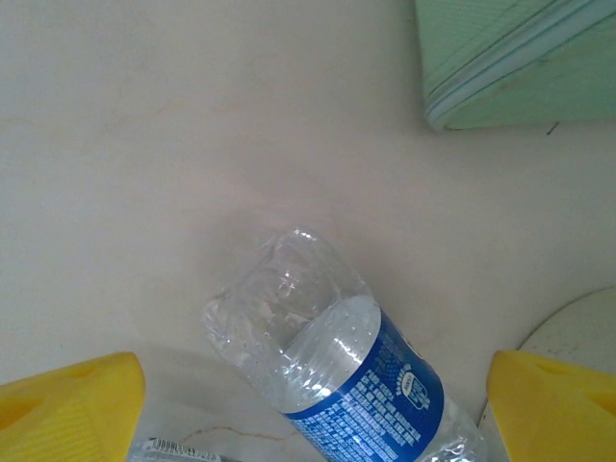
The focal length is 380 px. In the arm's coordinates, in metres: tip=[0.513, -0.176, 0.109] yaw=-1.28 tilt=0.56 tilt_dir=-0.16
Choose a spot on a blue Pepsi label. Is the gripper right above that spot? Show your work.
Blue Pepsi label: at (381, 418)
Spot straight below the gripper: (288, 340)
Error right in the picture ~ 0.030 m
Error up in the picture ~ -0.027 m
Picture right, in the arm's axes = (cos(yaw), sin(yaw)) = (cos(-1.28), sin(-1.28)) = (0.287, -0.958)
Picture up, in the arm's axes = (-sin(yaw), cos(yaw)) = (0.958, 0.287)
Move = error right * picture right + error up * picture up = 0.030 * (0.287, -0.958) + (-0.027) * (0.958, 0.287) = (-0.017, -0.036) m
New position = tip + move = (0.513, -0.176) + (-0.017, -0.036) = (0.496, -0.212) m
Length of the move = sqrt((-0.017)**2 + (-0.036)**2) = 0.040 m
Lined up (within 0.02 m)? 0.040 >= 0.02, so no
